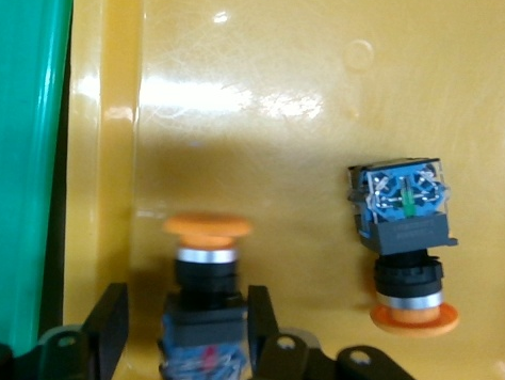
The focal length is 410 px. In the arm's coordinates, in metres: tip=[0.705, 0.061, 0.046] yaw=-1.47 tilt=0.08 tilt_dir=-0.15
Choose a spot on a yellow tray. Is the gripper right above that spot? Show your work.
Yellow tray: at (299, 61)
Spot straight below the gripper: (189, 308)
Offset right in the picture: about 0.055 m
Offset up in the picture: about 0.106 m
Picture right, in the arm's axes = (cos(yaw), sin(yaw)) = (cos(-1.47), sin(-1.47)) = (0.101, -0.995)
Picture up, in the arm's axes = (-sin(yaw), cos(yaw)) = (0.995, 0.101)
Move = offset right * picture right + offset up * picture up = 0.055 * (0.101, -0.995) + 0.106 * (0.995, 0.101) = (0.111, -0.044) m
Target = tip + move = (0.705, 0.061) + (0.111, -0.044) = (0.816, 0.017) m
Length of the move = sqrt(0.111^2 + (-0.044)^2) = 0.119 m
Lined up (within 0.02 m)? 0.119 >= 0.02, so no
